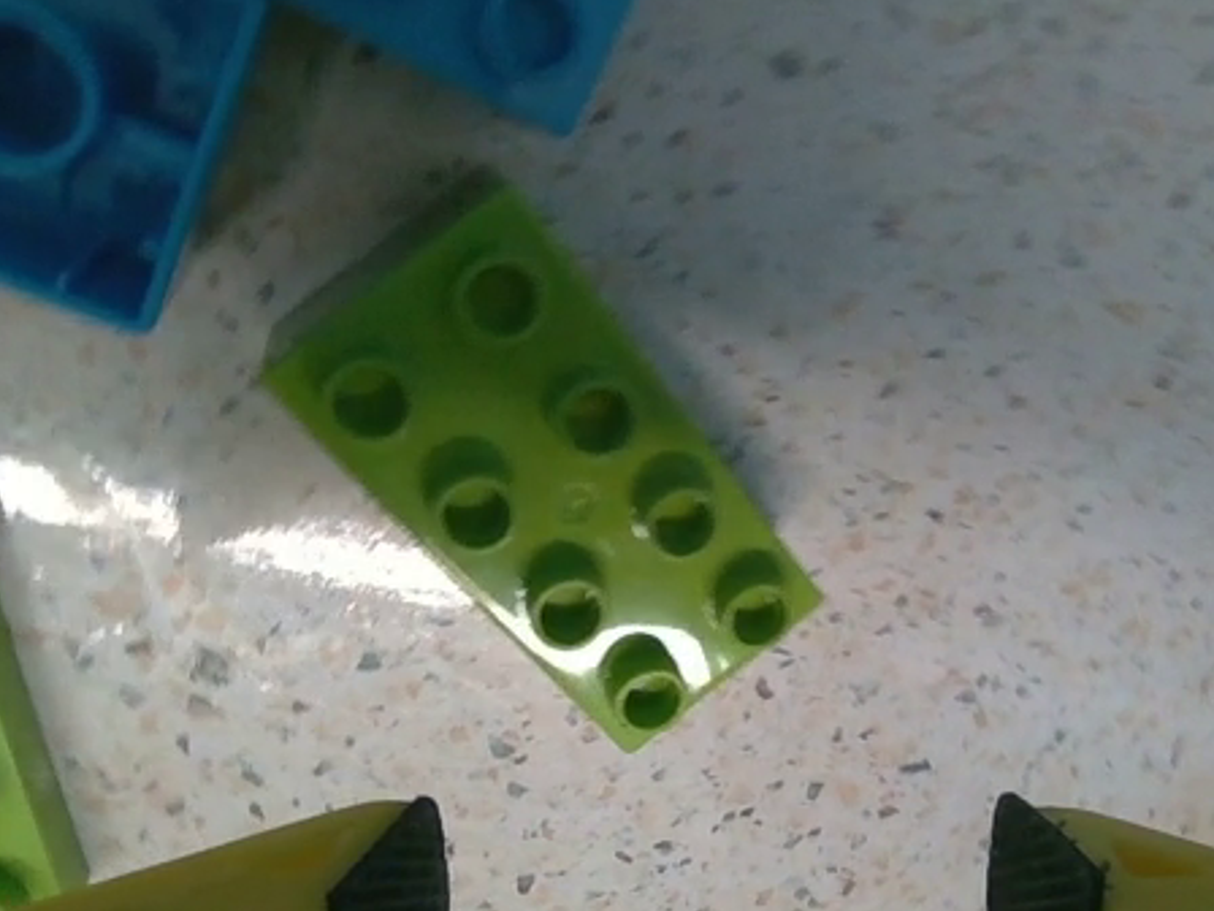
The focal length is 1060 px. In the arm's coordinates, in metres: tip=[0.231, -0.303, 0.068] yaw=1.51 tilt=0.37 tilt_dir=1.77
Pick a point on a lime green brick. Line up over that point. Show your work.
Lime green brick: pixel (543, 500)
Spot straight below the gripper: (620, 665)
Gap right in the picture ≈ -0.007 m
Gap up in the picture ≈ 0.021 m
Picture right, in the arm's axes = (cos(yaw), sin(yaw)) = (cos(1.51), sin(1.51)) = (0.061, 0.998)
Picture up, in the arm's axes = (-sin(yaw), cos(yaw)) = (-0.998, 0.061)
Move = gap right × picture right + gap up × picture up = -0.007 × (0.061, 0.998) + 0.021 × (-0.998, 0.061) = (-0.021, -0.006) m
New position = tip + move = (0.231, -0.303) + (-0.021, -0.006) = (0.210, -0.309) m
Length of the move = √((-0.021)² + (-0.006)²) = 0.022 m
Lined up to begin with (within 0.02 m)? 0.022 ≥ 0.02, so no
